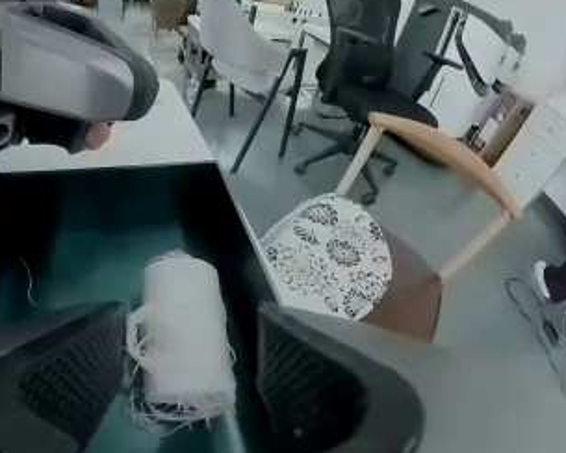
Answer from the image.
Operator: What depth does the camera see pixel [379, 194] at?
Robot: 1.596 metres
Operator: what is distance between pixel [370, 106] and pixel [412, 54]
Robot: 0.957 metres
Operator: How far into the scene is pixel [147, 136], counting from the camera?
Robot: 0.233 metres
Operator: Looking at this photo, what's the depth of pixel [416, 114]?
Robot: 1.287 metres
